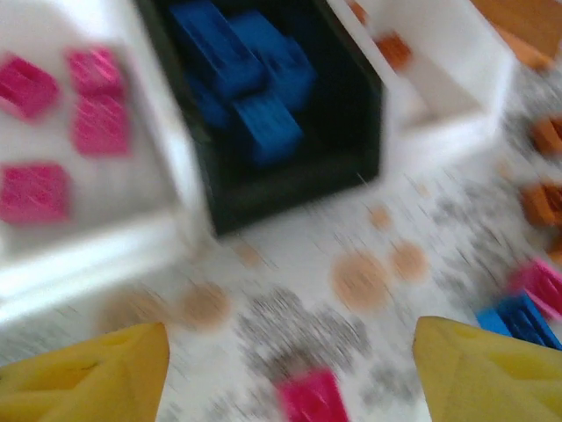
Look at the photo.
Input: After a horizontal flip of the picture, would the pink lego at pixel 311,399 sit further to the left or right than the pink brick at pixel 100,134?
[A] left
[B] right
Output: A
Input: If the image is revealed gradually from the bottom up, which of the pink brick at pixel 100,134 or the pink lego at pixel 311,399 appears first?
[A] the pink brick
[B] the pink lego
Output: B
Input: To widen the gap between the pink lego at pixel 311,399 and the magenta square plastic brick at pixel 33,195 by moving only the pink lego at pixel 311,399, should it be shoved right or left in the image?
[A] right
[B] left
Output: A
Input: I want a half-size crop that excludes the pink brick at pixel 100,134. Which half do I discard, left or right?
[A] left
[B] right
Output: A
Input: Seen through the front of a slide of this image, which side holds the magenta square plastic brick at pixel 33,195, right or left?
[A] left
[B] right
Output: A
